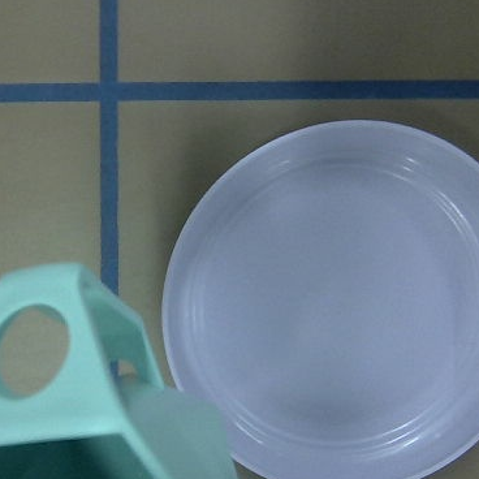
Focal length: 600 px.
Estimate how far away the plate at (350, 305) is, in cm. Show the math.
True span: about 19.6 cm
Edges: (240, 162), (468, 448)
Apparent span = sqrt((468 - 240)^2 + (448 - 162)^2) = 366 px
Depth = focal length * true span / apparent span = 600 * 19.6 / 366 = 32.1 cm
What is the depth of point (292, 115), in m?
0.327
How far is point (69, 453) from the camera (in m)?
0.218
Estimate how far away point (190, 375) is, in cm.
33.1
